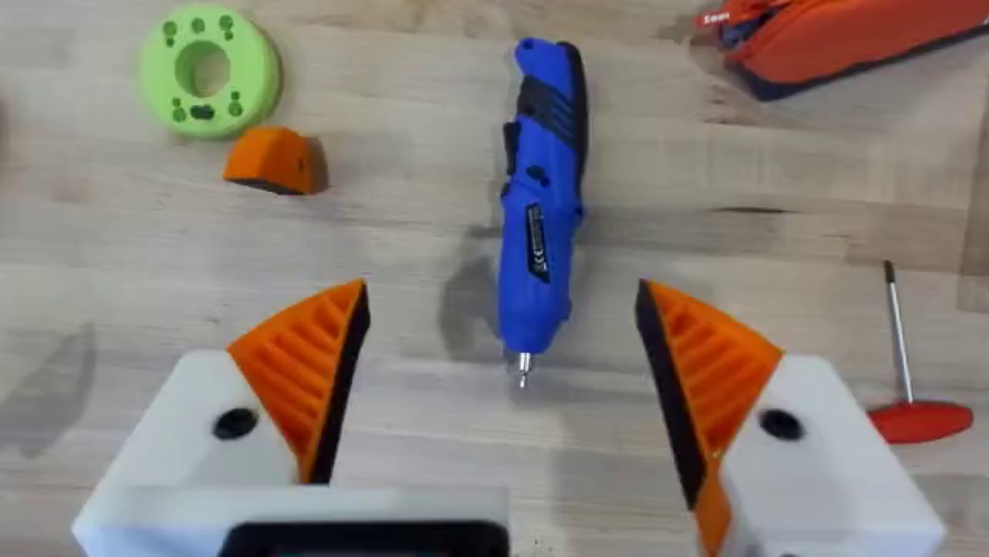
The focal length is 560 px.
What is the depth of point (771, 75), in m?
0.36
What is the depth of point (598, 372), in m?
0.40
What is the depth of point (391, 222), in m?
0.40
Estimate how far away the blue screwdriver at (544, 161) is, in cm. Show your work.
True span ≈ 19.9 cm
Edges: (535, 354), (550, 41)
Span in the image = √((550 - 535)² + (354 - 41)²) = 313 px
Distance = focal length × true span / span in the image = 560 × 19.9 / 313 = 35.6 cm
